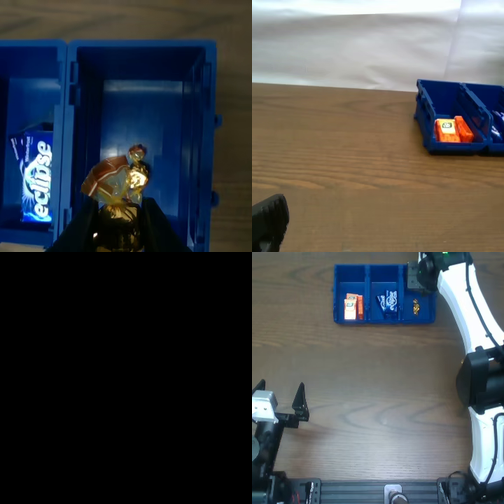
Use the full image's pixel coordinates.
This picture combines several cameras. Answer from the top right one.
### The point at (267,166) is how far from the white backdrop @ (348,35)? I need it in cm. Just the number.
34.3

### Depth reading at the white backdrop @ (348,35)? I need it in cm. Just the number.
53.5

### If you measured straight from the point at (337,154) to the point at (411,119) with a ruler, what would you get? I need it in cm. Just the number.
18.9

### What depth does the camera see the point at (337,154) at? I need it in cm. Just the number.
37.8

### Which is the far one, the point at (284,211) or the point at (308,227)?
point at (308,227)

